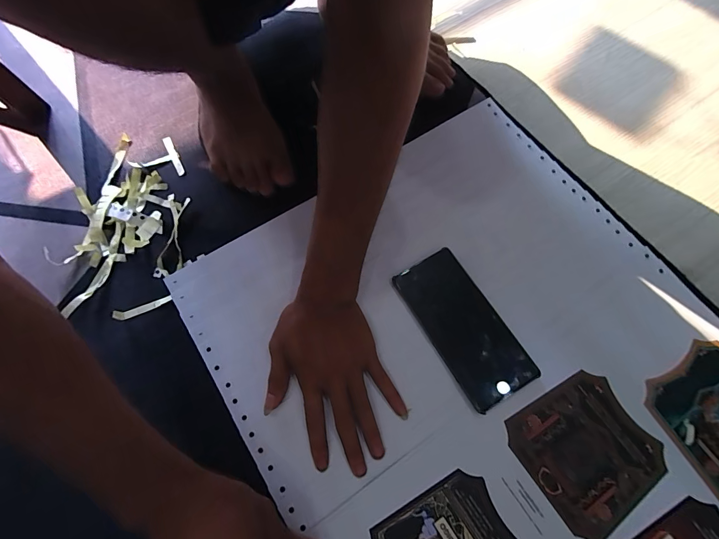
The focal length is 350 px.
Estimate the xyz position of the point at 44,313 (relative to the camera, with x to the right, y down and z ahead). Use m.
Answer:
(-0.226, 0.031, 0.249)

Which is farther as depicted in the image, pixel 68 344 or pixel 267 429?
pixel 267 429

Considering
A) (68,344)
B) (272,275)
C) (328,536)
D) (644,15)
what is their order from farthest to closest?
(644,15) > (272,275) > (328,536) > (68,344)

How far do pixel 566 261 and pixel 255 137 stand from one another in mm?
406

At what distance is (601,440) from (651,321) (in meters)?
0.142

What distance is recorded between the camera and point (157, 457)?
264 mm

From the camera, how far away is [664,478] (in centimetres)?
33.5

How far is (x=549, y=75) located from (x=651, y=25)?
0.206m

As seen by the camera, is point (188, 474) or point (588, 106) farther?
point (588, 106)

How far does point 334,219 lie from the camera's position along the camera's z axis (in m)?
0.303

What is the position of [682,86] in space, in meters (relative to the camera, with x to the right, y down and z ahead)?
(0.469, -0.266, 0.505)

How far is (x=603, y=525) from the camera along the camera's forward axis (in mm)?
323

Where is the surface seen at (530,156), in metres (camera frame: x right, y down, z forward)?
(0.229, -0.152, 0.466)

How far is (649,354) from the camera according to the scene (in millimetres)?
369

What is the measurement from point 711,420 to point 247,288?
50.4 centimetres

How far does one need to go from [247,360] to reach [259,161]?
242mm

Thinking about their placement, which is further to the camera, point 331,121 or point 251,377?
point 251,377

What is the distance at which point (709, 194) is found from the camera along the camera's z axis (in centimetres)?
44.2

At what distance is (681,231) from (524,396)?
1.029 feet

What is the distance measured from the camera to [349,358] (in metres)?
0.349

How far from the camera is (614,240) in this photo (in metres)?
0.418

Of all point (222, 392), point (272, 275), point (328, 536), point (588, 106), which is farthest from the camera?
point (588, 106)

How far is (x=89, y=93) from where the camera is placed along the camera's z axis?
501 mm
